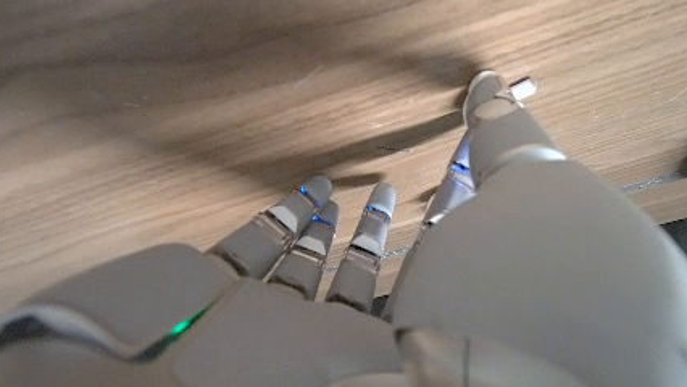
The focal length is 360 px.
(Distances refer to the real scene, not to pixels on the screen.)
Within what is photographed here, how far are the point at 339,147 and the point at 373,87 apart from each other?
35 mm

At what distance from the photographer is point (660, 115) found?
193 millimetres

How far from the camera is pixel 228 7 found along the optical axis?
0.358 feet

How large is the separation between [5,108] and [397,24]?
0.130 m

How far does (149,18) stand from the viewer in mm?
109

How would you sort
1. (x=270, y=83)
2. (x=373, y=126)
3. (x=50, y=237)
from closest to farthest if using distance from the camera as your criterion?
(x=270, y=83) → (x=373, y=126) → (x=50, y=237)

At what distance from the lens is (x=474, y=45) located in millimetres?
133

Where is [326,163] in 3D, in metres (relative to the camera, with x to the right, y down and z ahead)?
(-0.007, -0.013, 0.178)

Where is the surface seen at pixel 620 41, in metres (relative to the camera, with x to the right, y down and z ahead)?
(0.114, -0.058, 0.141)

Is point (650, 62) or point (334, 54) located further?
point (650, 62)

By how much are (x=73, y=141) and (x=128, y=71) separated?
4.1 cm

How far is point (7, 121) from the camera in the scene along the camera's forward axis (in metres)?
0.131

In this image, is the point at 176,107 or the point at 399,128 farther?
the point at 399,128

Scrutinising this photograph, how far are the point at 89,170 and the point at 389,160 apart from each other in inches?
5.14

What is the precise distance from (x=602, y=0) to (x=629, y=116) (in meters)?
0.097

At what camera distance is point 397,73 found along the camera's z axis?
0.453 feet

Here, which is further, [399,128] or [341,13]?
[399,128]

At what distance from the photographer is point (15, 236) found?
7.37 inches

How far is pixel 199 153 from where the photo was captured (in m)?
0.157

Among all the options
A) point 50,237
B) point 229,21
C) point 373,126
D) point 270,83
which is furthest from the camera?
point 50,237

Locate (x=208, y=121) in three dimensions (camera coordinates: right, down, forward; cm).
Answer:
(-5.1, -2.5, 14.4)

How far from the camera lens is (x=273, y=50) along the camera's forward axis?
12.3cm

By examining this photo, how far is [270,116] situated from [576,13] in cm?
12.0
